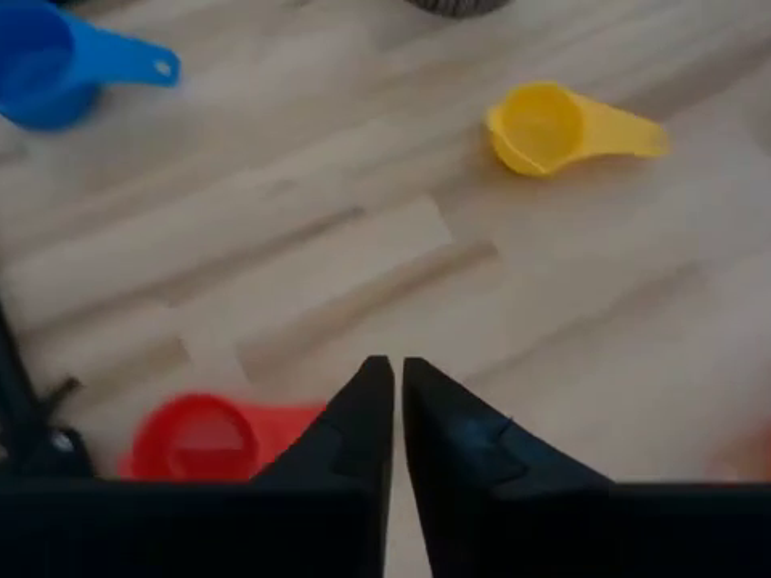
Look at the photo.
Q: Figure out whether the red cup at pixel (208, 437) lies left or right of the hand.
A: left
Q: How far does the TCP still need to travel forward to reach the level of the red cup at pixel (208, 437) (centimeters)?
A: 18.4
